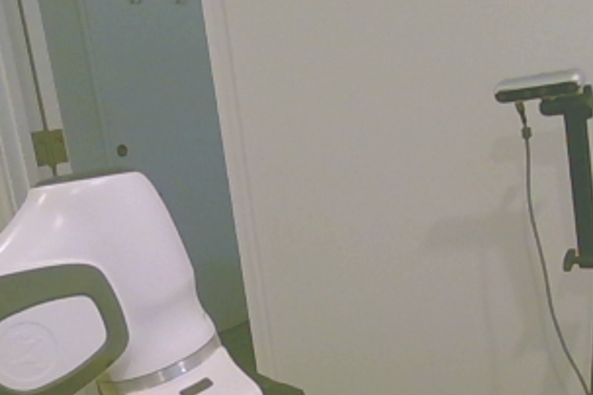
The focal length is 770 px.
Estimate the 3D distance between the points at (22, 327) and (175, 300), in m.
0.101
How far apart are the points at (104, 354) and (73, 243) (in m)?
0.069
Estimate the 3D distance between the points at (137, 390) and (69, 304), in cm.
8.4
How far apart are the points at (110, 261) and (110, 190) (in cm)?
4.3
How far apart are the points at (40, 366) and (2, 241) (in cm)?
8.3
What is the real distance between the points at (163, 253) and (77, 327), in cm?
7.6
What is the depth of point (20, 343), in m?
0.430
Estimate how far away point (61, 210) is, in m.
0.462
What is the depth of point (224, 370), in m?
0.506
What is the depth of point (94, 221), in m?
0.466
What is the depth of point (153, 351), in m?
0.493
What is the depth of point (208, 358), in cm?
51.2
